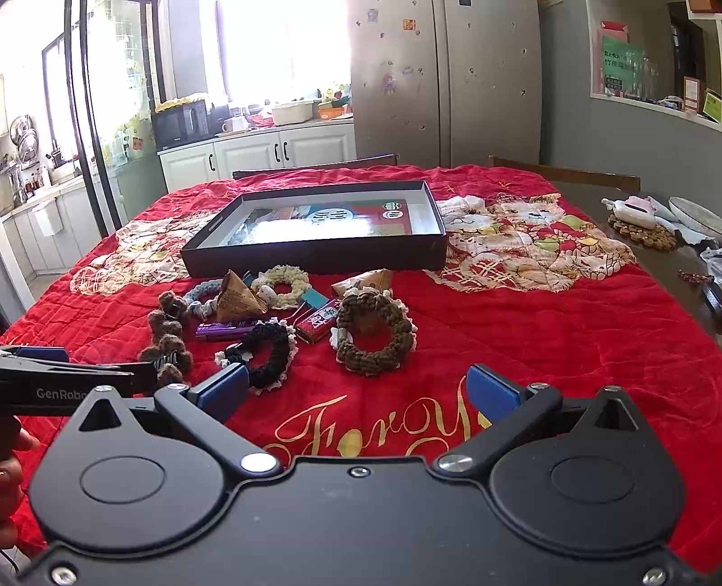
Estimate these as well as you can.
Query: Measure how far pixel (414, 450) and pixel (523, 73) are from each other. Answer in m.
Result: About 1.658 metres.
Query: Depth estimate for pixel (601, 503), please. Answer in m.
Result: About 0.036 metres.
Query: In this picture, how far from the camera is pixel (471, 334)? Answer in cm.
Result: About 27.4 centimetres.
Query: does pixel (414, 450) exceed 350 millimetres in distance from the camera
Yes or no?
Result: No.
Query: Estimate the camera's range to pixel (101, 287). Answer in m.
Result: About 0.402 metres.
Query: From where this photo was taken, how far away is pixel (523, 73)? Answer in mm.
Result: About 1203 millimetres.
